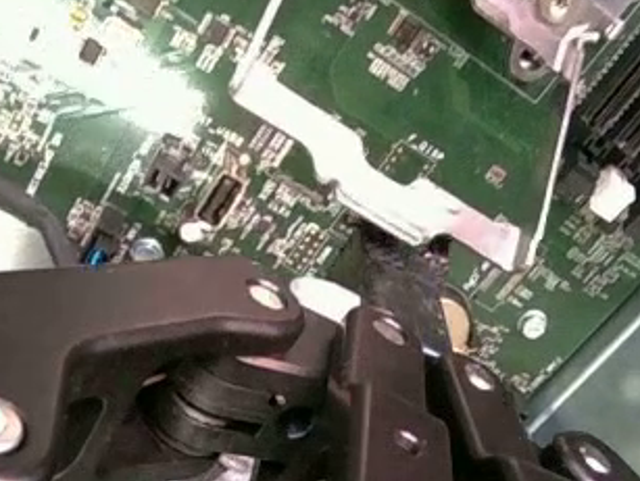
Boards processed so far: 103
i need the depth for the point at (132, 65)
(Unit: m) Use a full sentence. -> The depth of the point at (132, 65) is 0.185 m.
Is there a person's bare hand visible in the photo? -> No, no bare hand is visible.
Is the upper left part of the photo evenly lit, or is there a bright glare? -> There is a bright, washed-out glare in the upper left.
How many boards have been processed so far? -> 103 boards
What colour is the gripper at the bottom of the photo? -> Black
